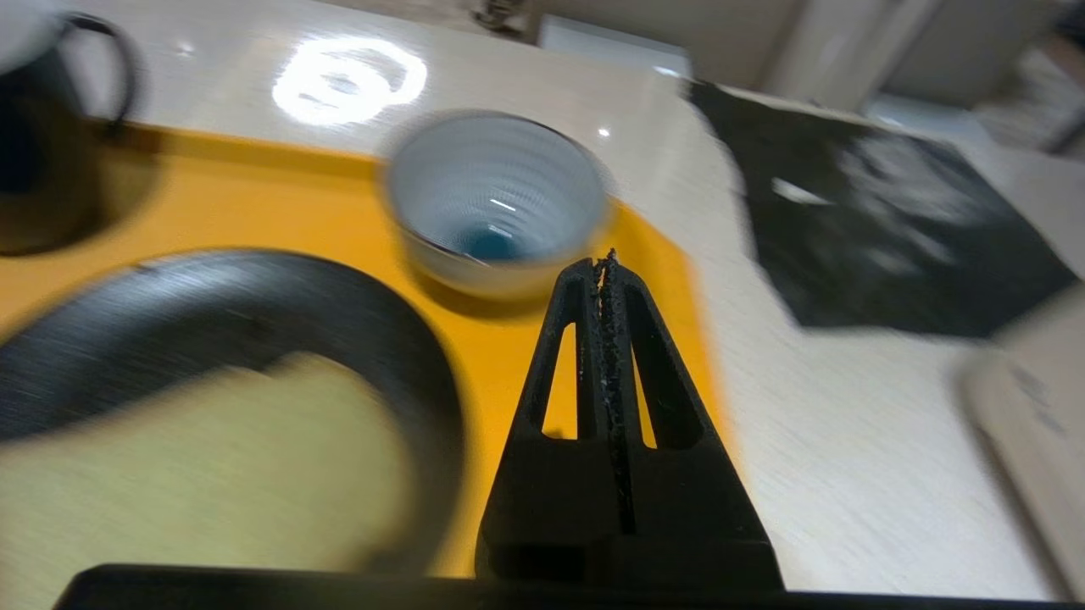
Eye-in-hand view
For the striped bowl at (497,198), the width is 11.2cm.
Depth-wise, of the bread at (211,458) and the striped bowl at (497,198), the nearer is the bread.
